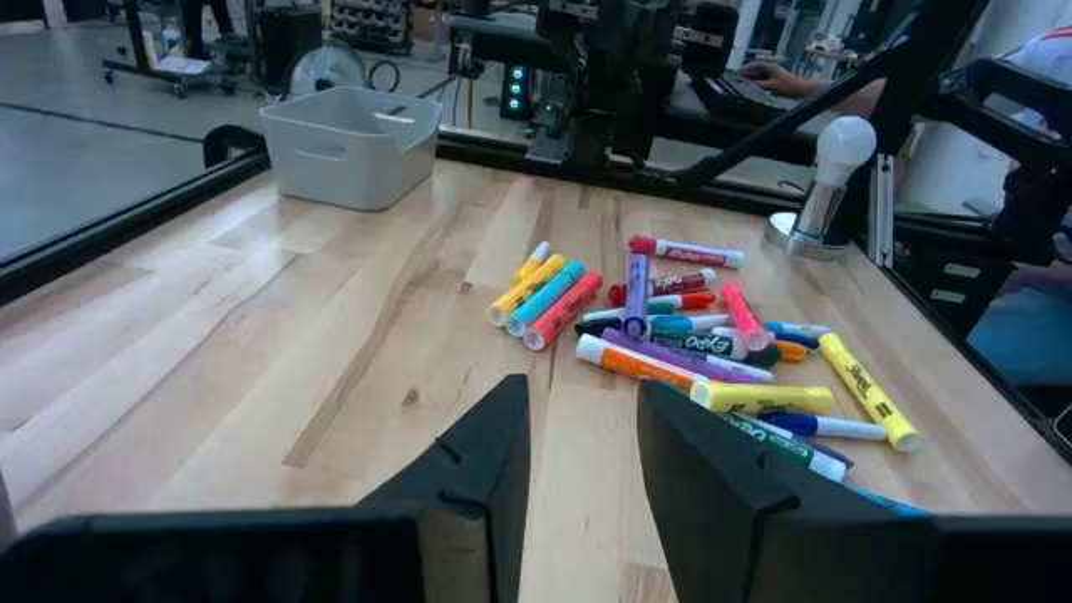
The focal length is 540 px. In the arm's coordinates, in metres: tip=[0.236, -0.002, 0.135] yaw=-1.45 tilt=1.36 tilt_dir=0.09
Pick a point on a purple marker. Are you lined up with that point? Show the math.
Purple marker: at (633, 325)
Where the gripper would land if lowered vertically: below the picture
Gap right in the picture ≈ 0.078 m
Gap up in the picture ≈ 0.255 m
Picture right, in the arm's axes = (cos(yaw), sin(yaw)) = (cos(-1.45), sin(-1.45)) = (0.121, -0.993)
Picture up, in the arm's axes = (-sin(yaw), cos(yaw)) = (0.993, 0.121)
Move = gap right · picture right + gap up · picture up = 0.078 · (0.121, -0.993) + 0.255 · (0.993, 0.121) = (0.263, -0.047) m
Target = tip + move = (0.236, -0.002) + (0.263, -0.047) = (0.499, -0.049) m
Distance to move = √(0.263² + (-0.047)²) = 0.267 m
Lined up (within 0.02 m)? 0.267 ≥ 0.02, so no
